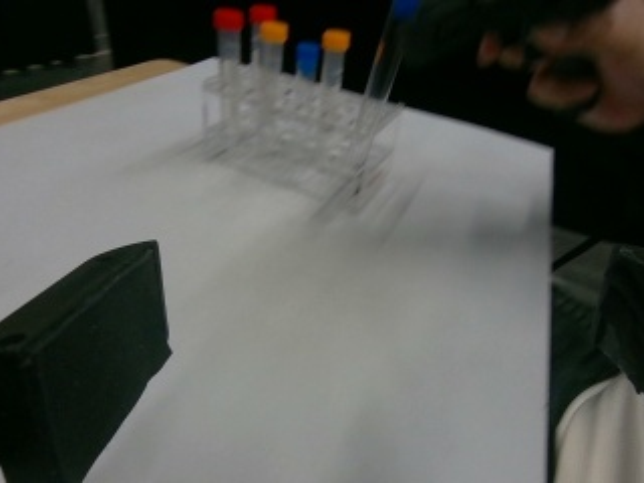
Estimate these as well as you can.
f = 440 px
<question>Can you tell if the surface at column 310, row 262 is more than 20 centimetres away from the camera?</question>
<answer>yes</answer>
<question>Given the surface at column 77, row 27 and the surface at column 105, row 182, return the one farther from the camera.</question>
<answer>surface at column 77, row 27</answer>
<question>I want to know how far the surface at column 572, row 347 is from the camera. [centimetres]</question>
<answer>27.0</answer>
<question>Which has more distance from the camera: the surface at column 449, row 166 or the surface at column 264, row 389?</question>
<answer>surface at column 449, row 166</answer>
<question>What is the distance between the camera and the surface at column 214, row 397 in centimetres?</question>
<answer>21.6</answer>
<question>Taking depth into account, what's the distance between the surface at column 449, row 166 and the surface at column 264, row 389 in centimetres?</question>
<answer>33.1</answer>
